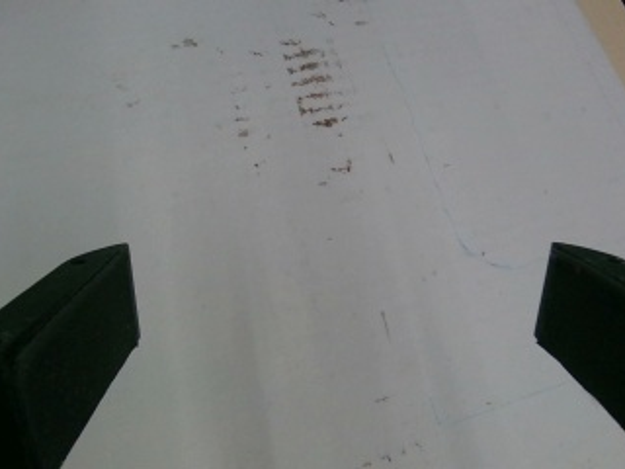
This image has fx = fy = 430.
| pixel (231, 176) camera distance (inches) | 9.8 |
| pixel (567, 296) compared to pixel (135, 170), nearer | pixel (567, 296) |
| sensor-to-pixel (108, 165) distance (inches) | 9.2 |
| distance from camera to pixel (430, 366) (inches) | 9.4 |
| sensor-to-pixel (79, 227) distance (inches) | 8.6 |
| pixel (516, 268) camera range (inches) | 10.7 |
